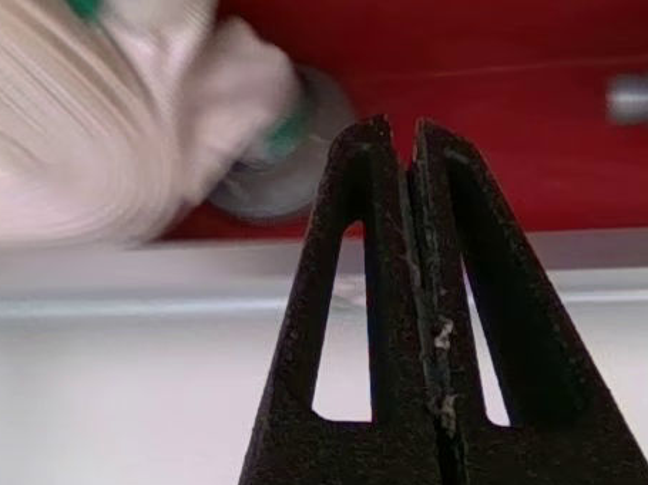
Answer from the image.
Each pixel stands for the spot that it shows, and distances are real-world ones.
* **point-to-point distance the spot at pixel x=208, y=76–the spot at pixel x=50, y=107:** 9.9 centimeters
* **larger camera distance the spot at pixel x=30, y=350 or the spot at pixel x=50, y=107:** the spot at pixel x=30, y=350
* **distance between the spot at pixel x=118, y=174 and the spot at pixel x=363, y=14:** 18.1 centimeters
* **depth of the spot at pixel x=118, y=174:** 46.4 centimeters
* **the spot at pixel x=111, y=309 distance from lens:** 50.7 centimeters
